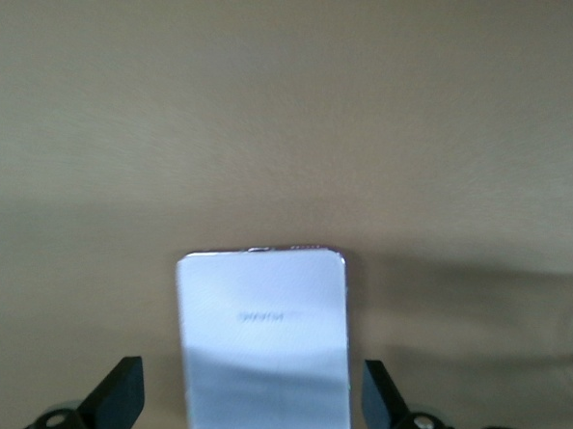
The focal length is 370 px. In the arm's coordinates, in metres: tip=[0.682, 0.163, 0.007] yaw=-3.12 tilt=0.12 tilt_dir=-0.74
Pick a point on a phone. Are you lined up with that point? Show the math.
Phone: at (262, 342)
Where the gripper would land: (258, 364)
Error right in the picture ≈ 0.003 m
Error up in the picture ≈ 0.011 m
Picture right, in the arm's axes = (cos(yaw), sin(yaw)) = (cos(-3.12), sin(-3.12)) = (-1.000, -0.022)
Picture up, in the arm's axes = (-sin(yaw), cos(yaw)) = (0.022, -1.000)
Move = error right × picture right + error up × picture up = 0.003 × (-1.000, -0.022) + 0.011 × (0.022, -1.000) = (-0.003, -0.011) m
Target = tip + move = (0.682, 0.163) + (-0.003, -0.011) = (0.679, 0.152) m
Length of the move = √((-0.003)² + (-0.011)²) = 0.011 m
Lined up (within 0.02 m)? 0.011 < 0.02, so yes
